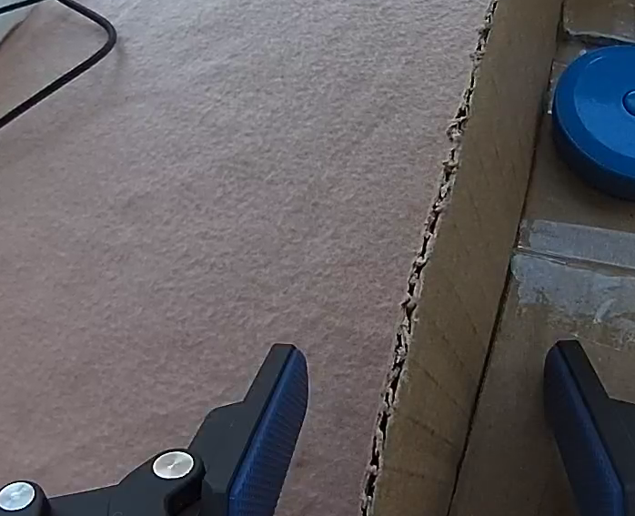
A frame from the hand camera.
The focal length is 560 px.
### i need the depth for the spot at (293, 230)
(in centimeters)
~16.5 centimetres

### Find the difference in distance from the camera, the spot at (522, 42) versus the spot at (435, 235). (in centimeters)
~3.6 centimetres

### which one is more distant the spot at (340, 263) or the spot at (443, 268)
the spot at (340, 263)

